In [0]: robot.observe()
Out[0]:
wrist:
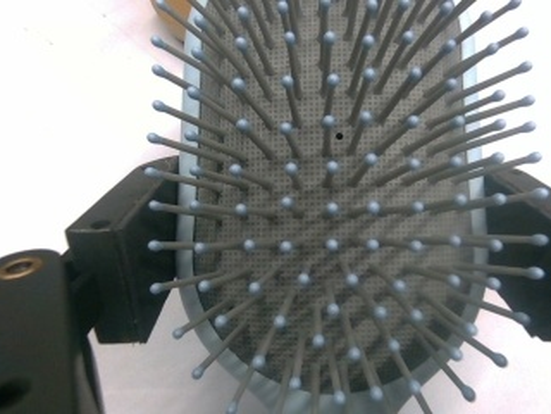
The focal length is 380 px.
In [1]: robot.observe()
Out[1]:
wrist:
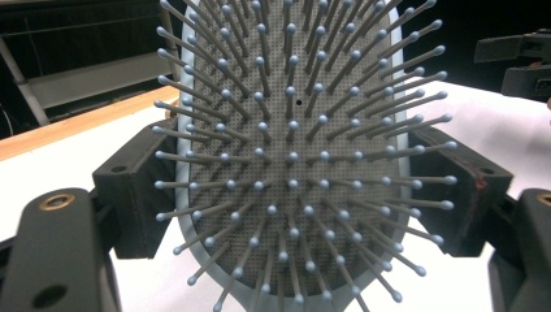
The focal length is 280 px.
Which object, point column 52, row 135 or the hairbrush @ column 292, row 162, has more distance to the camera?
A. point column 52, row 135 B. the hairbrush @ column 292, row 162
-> A
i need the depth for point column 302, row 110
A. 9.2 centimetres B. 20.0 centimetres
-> A
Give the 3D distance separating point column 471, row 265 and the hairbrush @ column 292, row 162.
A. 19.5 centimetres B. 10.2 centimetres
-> A
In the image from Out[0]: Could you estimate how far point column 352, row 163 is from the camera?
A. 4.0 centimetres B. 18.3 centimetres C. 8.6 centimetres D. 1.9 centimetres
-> C
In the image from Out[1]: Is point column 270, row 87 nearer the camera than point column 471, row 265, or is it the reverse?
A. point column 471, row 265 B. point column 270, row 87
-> B
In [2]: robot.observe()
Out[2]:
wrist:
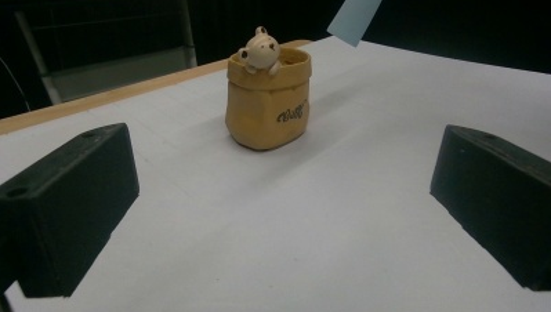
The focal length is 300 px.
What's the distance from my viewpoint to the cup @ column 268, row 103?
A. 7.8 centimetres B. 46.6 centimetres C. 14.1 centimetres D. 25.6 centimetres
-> D
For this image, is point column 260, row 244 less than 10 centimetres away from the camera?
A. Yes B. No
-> B
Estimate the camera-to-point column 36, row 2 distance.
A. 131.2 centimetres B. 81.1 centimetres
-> B
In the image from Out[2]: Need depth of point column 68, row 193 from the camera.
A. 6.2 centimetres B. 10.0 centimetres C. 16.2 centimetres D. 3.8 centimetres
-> A
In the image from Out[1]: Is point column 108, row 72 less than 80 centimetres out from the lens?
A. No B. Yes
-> A
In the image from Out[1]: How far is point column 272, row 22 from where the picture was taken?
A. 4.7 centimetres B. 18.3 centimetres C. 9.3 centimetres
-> C
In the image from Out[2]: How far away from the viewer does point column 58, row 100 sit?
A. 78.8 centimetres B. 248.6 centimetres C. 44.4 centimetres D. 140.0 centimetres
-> D
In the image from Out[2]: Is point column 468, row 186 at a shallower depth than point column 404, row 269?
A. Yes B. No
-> A
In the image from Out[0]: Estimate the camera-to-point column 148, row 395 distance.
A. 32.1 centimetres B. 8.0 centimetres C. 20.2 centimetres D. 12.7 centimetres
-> D
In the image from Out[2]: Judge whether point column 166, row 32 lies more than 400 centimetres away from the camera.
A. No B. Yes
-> A
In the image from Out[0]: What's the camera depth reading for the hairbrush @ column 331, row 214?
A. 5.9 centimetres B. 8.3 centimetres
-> B
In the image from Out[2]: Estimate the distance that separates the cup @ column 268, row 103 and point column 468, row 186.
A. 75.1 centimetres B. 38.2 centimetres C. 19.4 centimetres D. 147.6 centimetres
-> C
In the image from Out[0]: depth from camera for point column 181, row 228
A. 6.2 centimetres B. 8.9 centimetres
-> B
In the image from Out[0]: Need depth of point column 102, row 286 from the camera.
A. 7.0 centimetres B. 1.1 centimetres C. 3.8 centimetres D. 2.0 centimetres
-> A
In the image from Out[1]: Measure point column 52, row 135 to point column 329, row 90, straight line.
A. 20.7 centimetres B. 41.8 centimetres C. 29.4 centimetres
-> B
